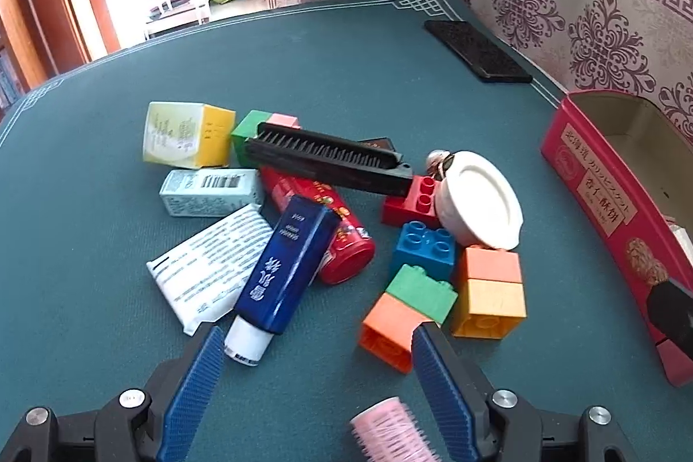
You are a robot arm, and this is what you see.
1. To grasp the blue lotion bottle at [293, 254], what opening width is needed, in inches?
1.0 inches
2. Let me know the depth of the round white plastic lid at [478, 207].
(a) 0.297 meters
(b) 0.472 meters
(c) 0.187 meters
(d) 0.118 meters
c
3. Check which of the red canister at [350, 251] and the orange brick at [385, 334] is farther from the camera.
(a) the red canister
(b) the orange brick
a
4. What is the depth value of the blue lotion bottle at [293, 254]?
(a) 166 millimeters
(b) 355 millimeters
a
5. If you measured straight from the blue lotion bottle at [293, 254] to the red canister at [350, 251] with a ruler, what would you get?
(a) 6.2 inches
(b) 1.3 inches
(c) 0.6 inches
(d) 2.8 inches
b
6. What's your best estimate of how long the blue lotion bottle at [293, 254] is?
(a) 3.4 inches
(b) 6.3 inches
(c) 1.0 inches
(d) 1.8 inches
a
